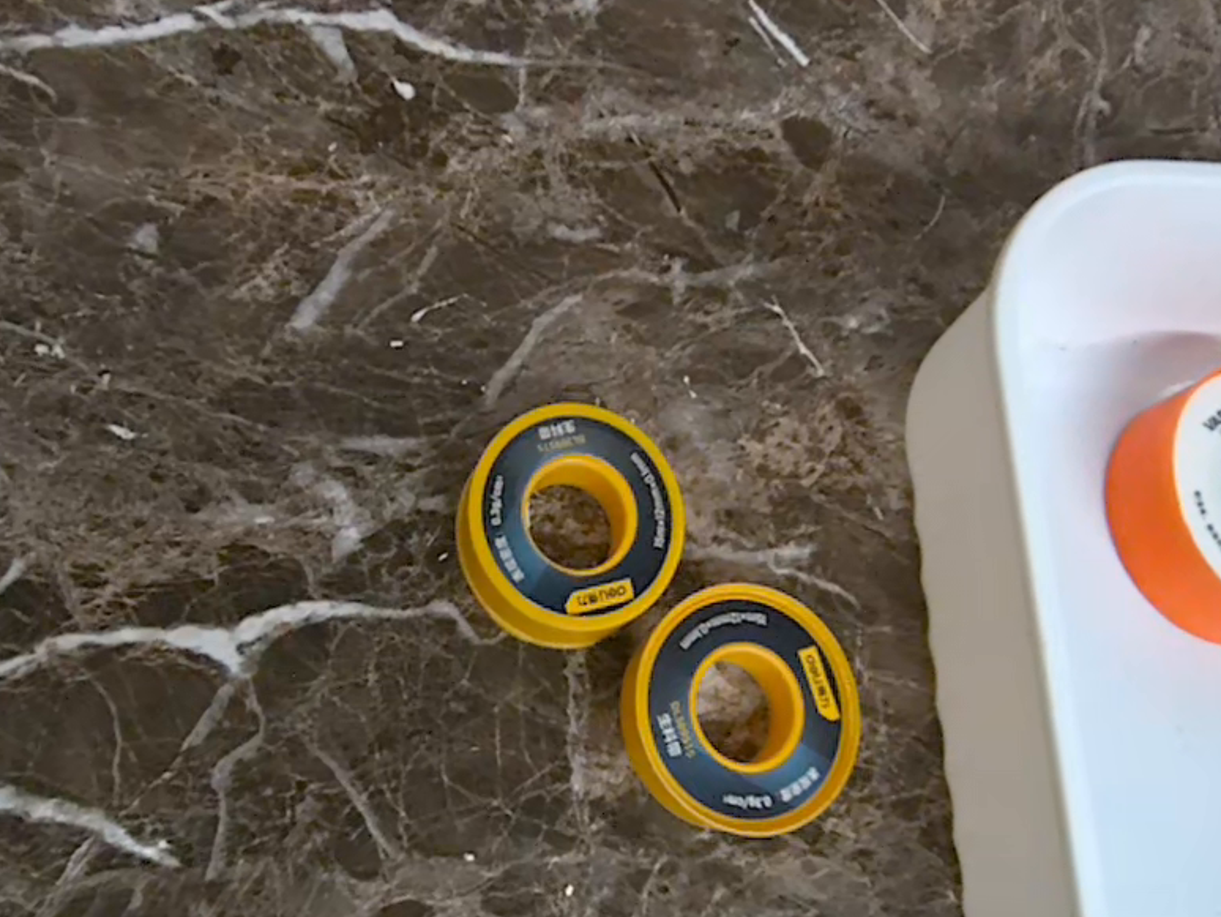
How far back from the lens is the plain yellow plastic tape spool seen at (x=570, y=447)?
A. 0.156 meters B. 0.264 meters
B

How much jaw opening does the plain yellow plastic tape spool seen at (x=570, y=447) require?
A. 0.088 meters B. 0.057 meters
B

